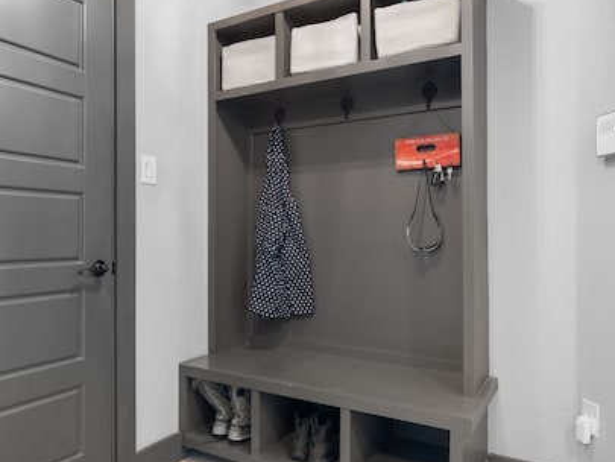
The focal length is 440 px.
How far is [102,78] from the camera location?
177 centimetres

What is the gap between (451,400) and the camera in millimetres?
1533

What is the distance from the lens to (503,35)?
68.9 inches

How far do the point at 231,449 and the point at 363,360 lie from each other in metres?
0.69

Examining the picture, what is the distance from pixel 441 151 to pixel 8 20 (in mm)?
1618

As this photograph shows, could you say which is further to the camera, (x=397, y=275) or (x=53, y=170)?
(x=397, y=275)

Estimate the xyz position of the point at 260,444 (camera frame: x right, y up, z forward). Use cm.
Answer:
(-19, -90, 185)

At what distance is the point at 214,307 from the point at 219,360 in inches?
10.2

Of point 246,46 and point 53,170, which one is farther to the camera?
point 246,46

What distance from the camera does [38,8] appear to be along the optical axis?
1.59 m

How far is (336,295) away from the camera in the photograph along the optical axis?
215 centimetres

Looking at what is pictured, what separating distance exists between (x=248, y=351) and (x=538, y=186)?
156 cm

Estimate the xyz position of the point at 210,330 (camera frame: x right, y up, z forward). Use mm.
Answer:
(-475, -495, 2215)

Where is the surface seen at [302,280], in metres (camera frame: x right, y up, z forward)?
(-0.02, -0.24, 2.17)

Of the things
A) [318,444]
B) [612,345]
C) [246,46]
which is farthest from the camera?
[246,46]

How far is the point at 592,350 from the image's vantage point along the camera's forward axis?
153 cm

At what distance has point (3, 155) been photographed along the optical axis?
4.94 ft

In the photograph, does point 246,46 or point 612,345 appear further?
point 246,46

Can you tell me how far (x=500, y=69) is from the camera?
5.77 ft

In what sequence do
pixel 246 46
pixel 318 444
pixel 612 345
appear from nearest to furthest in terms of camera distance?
pixel 612 345, pixel 318 444, pixel 246 46

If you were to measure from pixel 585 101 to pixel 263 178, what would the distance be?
1512 millimetres

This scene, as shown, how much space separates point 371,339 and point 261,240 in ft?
2.35

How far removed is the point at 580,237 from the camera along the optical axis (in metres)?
1.57
